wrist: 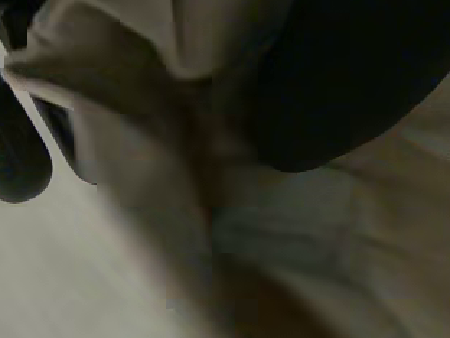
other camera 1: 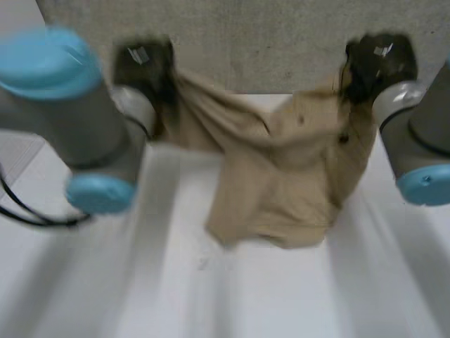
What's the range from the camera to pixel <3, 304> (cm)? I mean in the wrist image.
around 55.4 centimeters
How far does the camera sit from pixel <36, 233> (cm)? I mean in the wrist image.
around 56.7 centimeters
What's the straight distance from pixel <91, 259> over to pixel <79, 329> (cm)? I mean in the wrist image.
around 7.5 centimeters
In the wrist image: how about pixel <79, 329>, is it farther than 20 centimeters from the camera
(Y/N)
Y
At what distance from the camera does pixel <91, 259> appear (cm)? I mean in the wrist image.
around 58.1 centimeters
